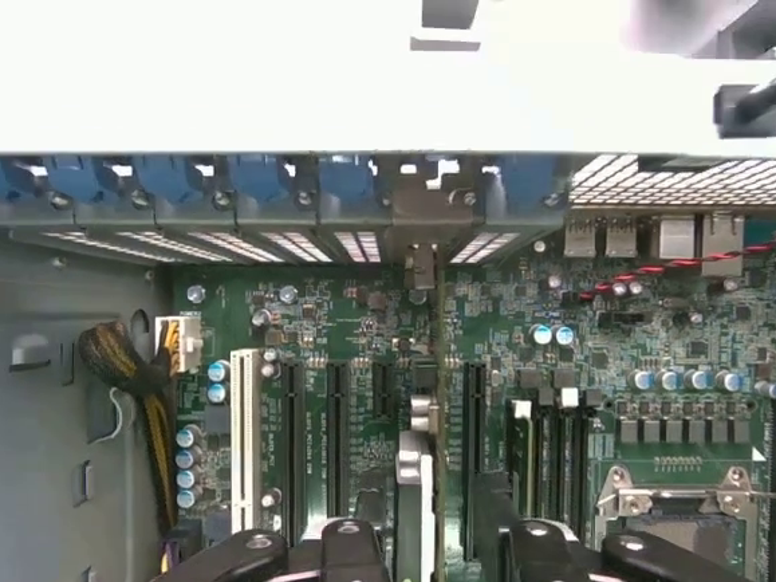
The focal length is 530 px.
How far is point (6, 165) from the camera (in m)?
0.116
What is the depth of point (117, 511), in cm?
20.4
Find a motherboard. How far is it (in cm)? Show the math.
Pixel: (621, 402)
Edges: (177, 441), (773, 432)
Size in pixels = sqrt((773 - 177)^2 + (441 - 432)^2) = 596 px
Physical size ≈ 27.1 cm
Depth = focal length * physical size / size in pixels = 530 * 27.1 / 596 = 24.1 cm
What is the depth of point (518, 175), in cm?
12.0
